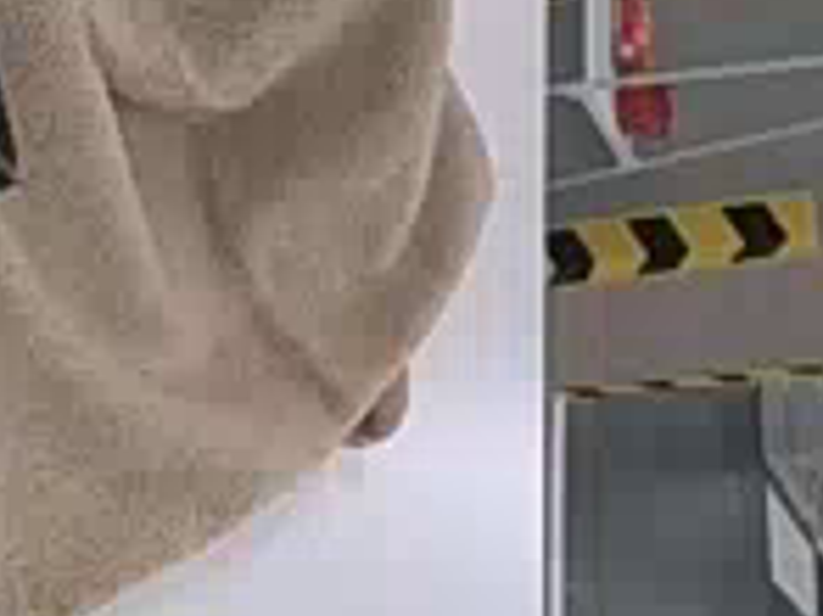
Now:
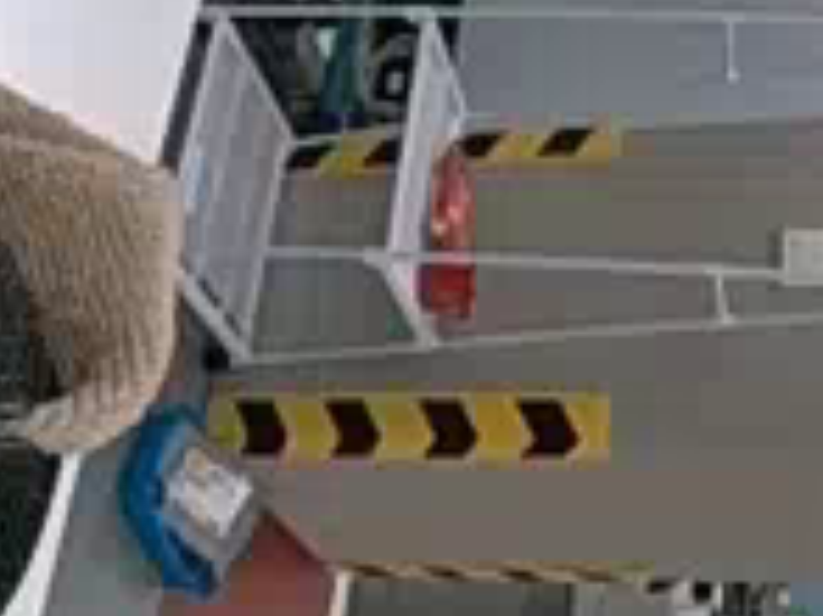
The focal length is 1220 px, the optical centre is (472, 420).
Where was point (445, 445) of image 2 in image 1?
[657, 260]
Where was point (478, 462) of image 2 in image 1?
[691, 272]
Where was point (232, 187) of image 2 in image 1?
hidden
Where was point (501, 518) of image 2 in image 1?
[712, 324]
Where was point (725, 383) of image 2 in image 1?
out of view
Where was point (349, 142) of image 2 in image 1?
out of view
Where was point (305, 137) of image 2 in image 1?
out of view
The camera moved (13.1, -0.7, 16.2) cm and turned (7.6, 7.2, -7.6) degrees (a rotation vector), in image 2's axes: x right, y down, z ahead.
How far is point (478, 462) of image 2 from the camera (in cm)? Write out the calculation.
Same point in image 1: (691, 272)
Lens distortion: small
Without the rotation = (691, 272) rotated by (-7.6, -7.2, 7.6) degrees = (541, 455)
Disparity in x = 541 - 478 = 63 px
Pixels from centre = 541 - 472 = 69 px
Depth = (focal length * move right - pixels from centre * move ahead) / disparity = (1220 * 13.1 - 69 * 16.2) / 63 = (15982 - 1117.8) / 63 = 14864.2 / 63 = 235.9 cm
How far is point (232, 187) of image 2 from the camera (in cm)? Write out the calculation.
Same point in image 1: hidden, so can't triangulate
Estimated depth ≈ 233.1 cm
